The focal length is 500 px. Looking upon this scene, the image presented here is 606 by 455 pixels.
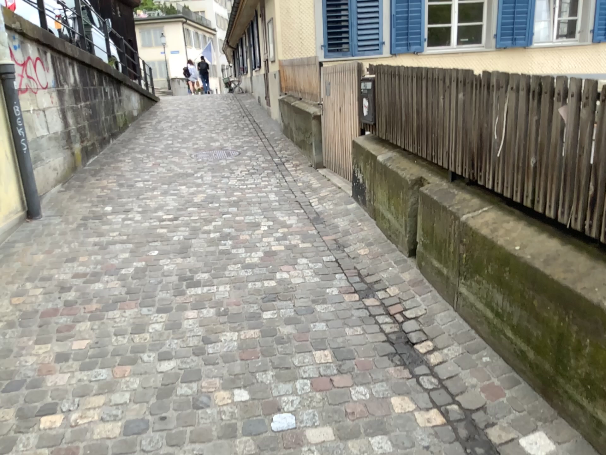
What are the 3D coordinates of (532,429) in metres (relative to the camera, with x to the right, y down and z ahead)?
(0.91, 0.78, 1.94)

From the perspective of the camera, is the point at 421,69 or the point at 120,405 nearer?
the point at 120,405

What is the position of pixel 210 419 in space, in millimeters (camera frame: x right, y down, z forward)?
(-361, 793, 2068)

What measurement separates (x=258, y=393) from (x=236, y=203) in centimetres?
294

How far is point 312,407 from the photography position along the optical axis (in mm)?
2131

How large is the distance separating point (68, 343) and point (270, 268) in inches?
54.4

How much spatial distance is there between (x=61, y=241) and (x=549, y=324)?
361 cm

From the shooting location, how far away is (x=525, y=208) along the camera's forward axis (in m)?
2.43

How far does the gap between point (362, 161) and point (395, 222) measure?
95 cm

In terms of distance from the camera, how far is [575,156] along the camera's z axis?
1.95 m

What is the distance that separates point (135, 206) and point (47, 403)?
2989mm

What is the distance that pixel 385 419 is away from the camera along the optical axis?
6.74 ft

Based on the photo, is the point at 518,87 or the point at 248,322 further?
the point at 248,322

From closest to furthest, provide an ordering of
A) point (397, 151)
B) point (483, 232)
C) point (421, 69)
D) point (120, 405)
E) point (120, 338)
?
point (120, 405) → point (483, 232) → point (120, 338) → point (421, 69) → point (397, 151)

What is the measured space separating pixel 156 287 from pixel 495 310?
81.5 inches

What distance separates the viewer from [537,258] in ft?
6.72

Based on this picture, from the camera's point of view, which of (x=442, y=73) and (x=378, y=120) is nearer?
(x=442, y=73)

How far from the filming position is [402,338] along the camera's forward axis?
2596mm

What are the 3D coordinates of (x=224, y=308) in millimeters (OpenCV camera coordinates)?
(-434, 478, 2975)

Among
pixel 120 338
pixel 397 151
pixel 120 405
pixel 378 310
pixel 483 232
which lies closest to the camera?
pixel 120 405

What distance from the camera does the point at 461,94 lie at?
108 inches

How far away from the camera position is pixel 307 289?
3186 mm

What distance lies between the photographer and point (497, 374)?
7.32 ft
